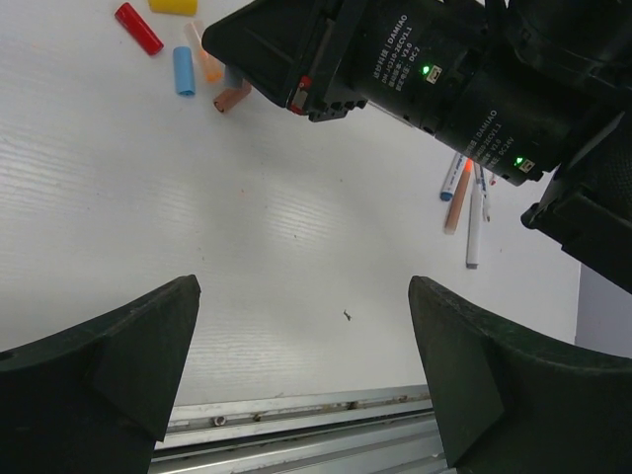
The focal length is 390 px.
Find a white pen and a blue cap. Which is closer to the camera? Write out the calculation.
White pen: at (448, 190), depth ≈ 43.6 cm
Blue cap: at (183, 59), depth ≈ 26.2 cm
Depths: 26.2 < 43.6
Answer: blue cap
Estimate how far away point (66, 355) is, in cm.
7.5
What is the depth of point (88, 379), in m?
0.080
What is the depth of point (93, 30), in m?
0.235
